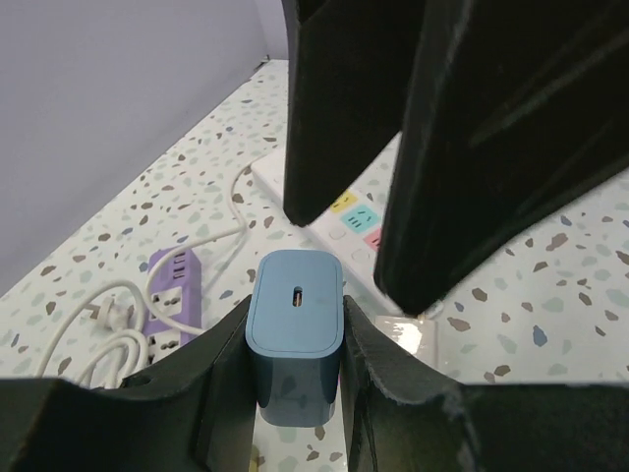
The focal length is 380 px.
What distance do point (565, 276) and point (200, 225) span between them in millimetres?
419

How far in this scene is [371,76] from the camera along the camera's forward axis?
5.71 inches

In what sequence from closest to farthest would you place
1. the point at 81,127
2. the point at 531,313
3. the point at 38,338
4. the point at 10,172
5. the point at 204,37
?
the point at 531,313 → the point at 38,338 → the point at 10,172 → the point at 81,127 → the point at 204,37

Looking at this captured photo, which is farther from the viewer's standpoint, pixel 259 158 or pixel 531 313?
pixel 259 158

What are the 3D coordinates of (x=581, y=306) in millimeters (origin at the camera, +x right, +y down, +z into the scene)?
(235, 61, 342)

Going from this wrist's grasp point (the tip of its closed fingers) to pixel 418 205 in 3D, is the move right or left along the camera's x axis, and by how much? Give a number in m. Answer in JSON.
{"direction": "right", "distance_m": 0.027}

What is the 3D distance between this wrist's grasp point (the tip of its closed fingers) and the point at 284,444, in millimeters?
214

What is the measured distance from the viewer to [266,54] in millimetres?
849

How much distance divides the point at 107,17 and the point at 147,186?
23.8 cm

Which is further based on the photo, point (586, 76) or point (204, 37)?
point (204, 37)

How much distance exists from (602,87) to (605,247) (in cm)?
39.0

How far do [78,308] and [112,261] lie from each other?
7.39 inches

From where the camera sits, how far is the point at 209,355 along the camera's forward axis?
0.288 feet

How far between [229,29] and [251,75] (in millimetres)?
93

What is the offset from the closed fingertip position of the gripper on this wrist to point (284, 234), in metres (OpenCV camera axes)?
(-0.036, -0.030, 0.315)

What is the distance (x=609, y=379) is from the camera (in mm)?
298

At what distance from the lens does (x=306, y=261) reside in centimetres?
12.7

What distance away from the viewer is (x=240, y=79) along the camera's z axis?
2.549ft

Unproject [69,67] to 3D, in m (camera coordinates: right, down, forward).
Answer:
(-0.336, -0.229, 0.506)

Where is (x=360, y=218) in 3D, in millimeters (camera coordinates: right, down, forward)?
(43, -22, 419)

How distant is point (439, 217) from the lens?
0.245ft

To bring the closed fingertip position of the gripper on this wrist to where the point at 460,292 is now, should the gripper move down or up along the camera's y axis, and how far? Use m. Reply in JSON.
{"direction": "down", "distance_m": 0.027}

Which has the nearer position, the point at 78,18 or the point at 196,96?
the point at 78,18

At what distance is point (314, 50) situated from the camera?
134 mm

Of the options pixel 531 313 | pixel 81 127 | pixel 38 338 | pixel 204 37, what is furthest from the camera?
pixel 204 37

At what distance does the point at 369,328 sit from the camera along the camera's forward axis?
0.107m

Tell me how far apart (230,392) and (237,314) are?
0.029 m
